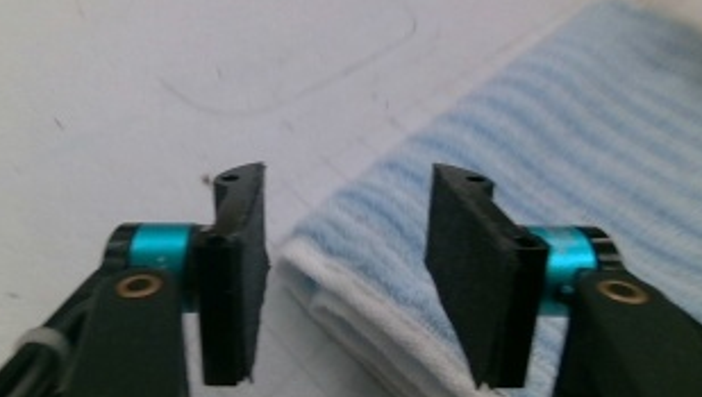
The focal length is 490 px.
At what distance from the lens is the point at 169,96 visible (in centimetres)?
18.5

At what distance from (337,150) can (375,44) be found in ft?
0.268

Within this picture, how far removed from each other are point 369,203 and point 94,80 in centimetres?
11.7

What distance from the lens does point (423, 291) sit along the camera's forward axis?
0.441ft

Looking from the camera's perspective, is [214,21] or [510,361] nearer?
[510,361]

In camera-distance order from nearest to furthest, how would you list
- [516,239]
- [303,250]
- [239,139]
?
[516,239], [303,250], [239,139]

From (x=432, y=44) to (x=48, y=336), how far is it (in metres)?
0.232

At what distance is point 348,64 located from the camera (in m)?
0.226

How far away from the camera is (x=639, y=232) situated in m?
0.199

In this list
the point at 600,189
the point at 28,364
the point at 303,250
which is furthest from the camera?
the point at 600,189

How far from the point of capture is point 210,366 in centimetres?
7.5

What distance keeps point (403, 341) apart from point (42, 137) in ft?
0.441

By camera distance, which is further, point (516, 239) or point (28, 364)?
point (516, 239)

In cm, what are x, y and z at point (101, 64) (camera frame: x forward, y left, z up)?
(18.7, 10.1, 5.4)

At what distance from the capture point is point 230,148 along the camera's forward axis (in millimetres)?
175

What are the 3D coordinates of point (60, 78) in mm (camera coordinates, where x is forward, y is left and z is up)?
(177, 112, 46)

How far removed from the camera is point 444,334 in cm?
13.4

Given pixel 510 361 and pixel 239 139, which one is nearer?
pixel 510 361

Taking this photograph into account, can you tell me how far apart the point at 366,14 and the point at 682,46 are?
0.181 m

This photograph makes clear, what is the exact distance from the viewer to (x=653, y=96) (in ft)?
0.860

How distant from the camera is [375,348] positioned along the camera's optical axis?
5.18 inches

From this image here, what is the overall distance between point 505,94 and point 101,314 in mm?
205

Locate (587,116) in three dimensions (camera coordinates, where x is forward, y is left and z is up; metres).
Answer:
(0.238, -0.108, 0.038)
